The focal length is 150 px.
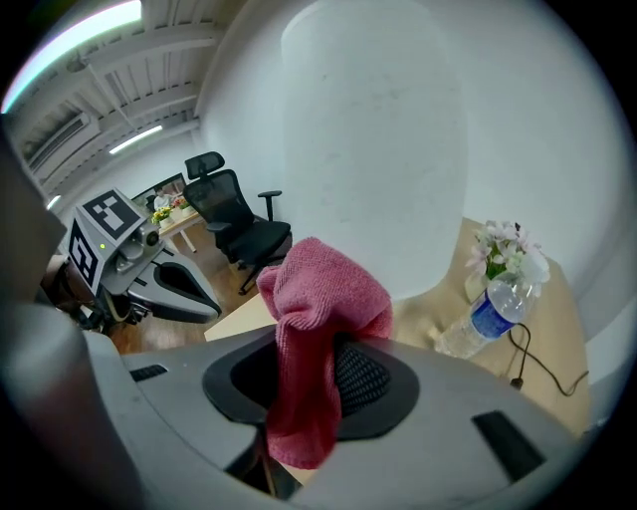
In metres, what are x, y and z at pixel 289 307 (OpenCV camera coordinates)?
(-0.016, 0.035, 0.092)

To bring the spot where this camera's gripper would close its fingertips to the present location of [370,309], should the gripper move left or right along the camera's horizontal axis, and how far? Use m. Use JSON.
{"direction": "right", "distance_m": 0.045}

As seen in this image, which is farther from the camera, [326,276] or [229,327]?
[229,327]

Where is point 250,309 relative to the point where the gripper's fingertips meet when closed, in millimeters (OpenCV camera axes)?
(-150, 86, 237)

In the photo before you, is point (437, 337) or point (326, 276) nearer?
point (326, 276)

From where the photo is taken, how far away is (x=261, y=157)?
1.415m

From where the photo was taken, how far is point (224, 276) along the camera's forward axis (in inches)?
62.72

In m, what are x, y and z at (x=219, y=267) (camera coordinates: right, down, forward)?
(-1.210, 0.183, 1.739)

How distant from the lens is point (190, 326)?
1.103m

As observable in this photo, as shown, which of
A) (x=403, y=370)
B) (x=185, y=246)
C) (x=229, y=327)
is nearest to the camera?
(x=403, y=370)

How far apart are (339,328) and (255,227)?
1.444m

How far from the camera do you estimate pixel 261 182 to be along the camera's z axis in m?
1.660

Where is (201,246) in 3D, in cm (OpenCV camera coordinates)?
(-194.2, -11.7, 224.5)

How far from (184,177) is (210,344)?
16.339 ft

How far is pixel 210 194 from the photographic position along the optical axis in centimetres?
103.7

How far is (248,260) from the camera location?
1085 millimetres

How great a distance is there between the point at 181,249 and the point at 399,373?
133.62 inches

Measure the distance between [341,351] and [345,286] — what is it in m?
0.043

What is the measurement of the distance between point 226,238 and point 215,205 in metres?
0.291

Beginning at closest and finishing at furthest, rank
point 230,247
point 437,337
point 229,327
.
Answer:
point 437,337 < point 229,327 < point 230,247

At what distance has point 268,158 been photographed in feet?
4.411

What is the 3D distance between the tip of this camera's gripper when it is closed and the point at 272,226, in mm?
1339

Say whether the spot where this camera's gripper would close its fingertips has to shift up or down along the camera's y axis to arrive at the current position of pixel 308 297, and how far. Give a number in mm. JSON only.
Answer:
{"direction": "up", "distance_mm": 27}

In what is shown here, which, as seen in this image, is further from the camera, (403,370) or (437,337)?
(437,337)

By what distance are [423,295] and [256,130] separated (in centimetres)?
186.3

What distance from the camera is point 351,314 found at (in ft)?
0.299

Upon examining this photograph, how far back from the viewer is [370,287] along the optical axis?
95 millimetres
